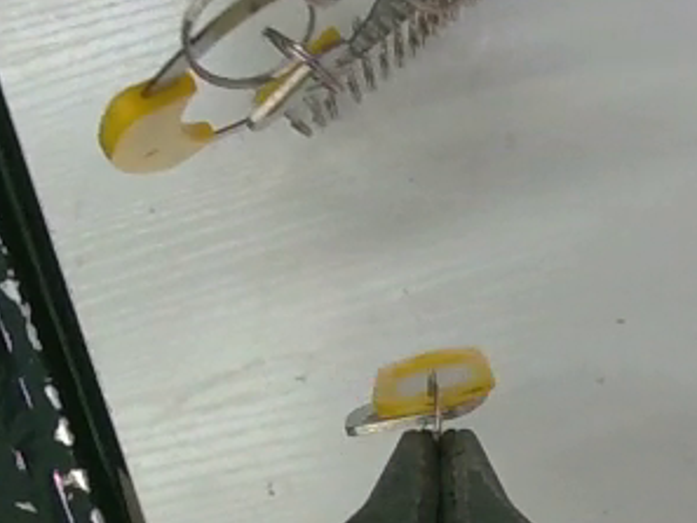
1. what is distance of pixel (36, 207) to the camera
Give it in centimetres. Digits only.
30.7
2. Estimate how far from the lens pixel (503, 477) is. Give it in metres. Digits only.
0.302
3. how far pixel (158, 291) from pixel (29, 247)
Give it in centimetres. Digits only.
4.3
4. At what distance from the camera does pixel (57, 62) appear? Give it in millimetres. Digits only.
303
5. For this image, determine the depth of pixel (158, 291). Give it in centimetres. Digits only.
30.6
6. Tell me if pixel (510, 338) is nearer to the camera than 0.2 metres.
No.
